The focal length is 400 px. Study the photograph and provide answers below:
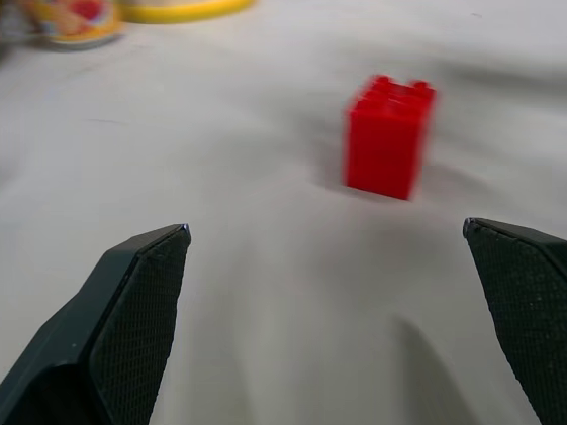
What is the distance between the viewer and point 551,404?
2.64 inches

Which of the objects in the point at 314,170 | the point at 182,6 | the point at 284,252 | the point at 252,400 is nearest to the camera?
the point at 252,400

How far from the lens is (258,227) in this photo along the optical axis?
0.161 metres

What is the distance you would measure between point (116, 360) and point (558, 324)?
74mm

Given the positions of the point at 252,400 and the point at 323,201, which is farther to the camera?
the point at 323,201

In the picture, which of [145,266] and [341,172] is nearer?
[145,266]

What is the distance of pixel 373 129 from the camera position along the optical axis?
0.499 ft

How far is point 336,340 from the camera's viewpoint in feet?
0.395

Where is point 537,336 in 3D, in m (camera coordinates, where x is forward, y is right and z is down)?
(0.072, 0.047, 0.023)

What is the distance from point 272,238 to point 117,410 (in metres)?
0.098

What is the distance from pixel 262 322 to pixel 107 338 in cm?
7.0

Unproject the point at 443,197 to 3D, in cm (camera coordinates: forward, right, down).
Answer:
(17.0, 6.9, -0.7)

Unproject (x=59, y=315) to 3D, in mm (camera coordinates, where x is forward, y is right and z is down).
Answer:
(63, -36, 16)

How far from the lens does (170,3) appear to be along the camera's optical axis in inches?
14.76

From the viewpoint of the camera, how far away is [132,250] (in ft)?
0.254

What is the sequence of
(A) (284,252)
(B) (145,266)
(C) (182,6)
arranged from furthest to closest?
(C) (182,6)
(A) (284,252)
(B) (145,266)

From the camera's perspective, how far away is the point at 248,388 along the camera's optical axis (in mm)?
110

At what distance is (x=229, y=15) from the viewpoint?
16.84 inches

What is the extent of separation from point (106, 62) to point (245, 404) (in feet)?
1.050

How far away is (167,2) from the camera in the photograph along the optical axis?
1.228ft

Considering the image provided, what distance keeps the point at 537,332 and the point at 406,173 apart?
94 millimetres

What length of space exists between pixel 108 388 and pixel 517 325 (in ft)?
0.250

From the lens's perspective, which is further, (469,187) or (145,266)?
(469,187)
